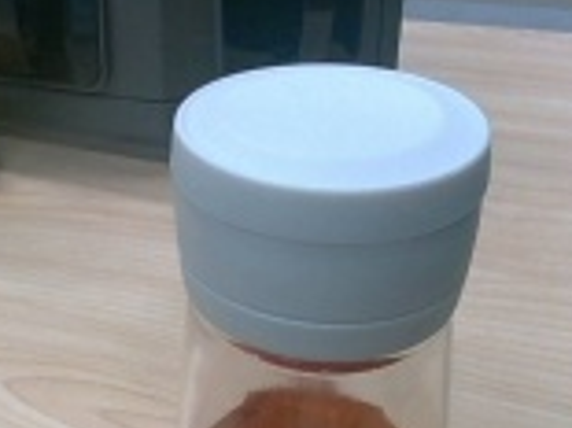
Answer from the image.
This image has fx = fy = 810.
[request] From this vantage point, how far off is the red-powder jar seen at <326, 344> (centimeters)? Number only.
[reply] 14.9
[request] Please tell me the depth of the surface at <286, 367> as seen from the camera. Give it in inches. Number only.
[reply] 6.1
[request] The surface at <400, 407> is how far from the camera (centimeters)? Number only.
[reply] 16.5
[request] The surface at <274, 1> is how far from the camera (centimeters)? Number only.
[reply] 42.6
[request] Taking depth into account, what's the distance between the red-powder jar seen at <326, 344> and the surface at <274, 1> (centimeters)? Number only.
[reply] 30.9
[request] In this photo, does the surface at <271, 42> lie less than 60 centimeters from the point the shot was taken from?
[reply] Yes
